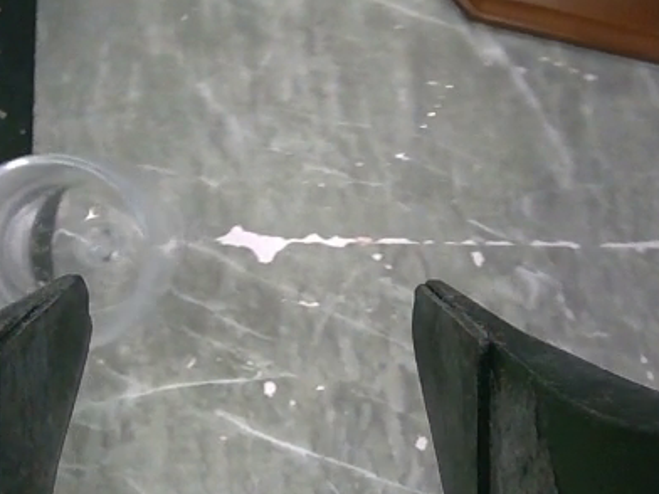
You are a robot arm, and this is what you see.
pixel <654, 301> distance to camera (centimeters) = 42
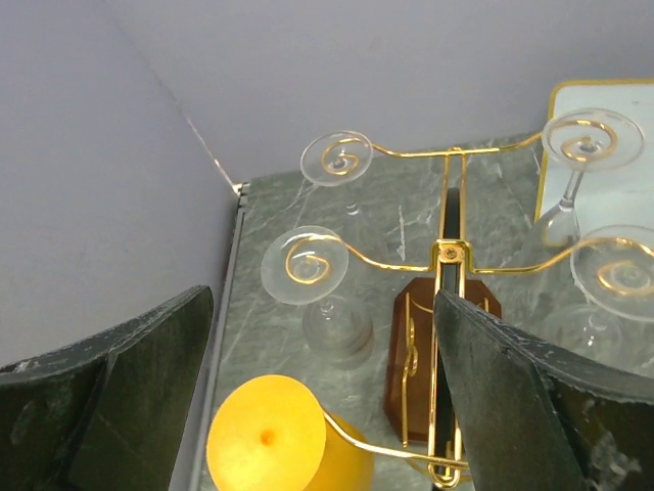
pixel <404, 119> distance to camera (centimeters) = 66
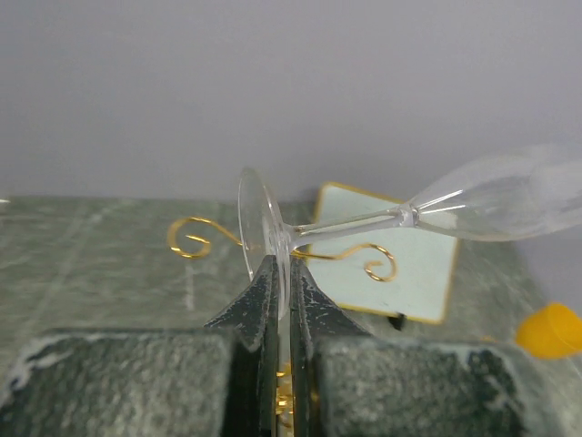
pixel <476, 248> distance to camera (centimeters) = 88
